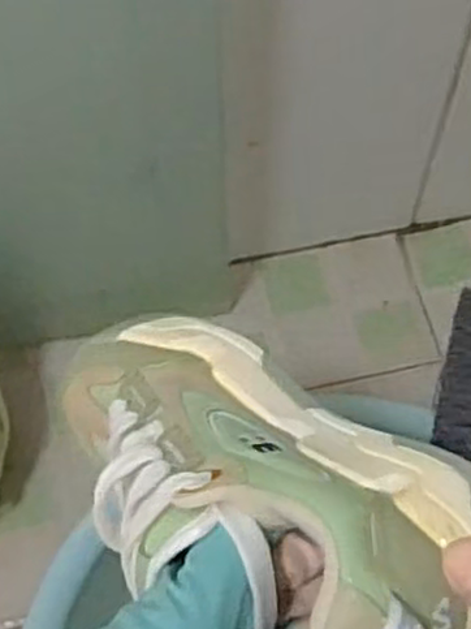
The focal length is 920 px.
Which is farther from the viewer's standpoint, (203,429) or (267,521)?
(203,429)

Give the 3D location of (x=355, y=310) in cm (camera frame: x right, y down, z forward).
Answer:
(11.9, -0.3, 90.5)

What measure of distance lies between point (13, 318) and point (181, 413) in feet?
1.496

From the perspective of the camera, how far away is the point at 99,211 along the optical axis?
0.760 m

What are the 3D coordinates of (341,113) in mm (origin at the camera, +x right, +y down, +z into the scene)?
(87, -161, 763)

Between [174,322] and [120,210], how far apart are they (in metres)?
0.333

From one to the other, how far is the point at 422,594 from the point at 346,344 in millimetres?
595

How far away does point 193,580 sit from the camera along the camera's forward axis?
0.301 m

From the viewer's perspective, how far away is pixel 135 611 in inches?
11.57

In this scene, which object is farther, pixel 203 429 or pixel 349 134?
pixel 349 134

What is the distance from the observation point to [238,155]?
2.481 ft

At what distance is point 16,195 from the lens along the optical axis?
74.2cm

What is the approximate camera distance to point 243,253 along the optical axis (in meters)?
0.862

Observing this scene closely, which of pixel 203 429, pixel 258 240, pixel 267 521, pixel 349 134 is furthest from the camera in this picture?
pixel 258 240

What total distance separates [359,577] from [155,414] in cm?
12.1

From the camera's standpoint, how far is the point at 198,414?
0.369 meters

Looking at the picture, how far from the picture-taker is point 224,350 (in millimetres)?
422

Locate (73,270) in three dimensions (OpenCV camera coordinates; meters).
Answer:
(-0.137, -0.036, 0.792)

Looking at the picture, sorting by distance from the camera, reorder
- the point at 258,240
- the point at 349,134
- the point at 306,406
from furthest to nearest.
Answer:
the point at 258,240
the point at 349,134
the point at 306,406

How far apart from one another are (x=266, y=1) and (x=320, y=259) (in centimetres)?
31.1

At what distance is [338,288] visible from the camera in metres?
0.902

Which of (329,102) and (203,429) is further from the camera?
(329,102)

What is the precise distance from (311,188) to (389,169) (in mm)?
74
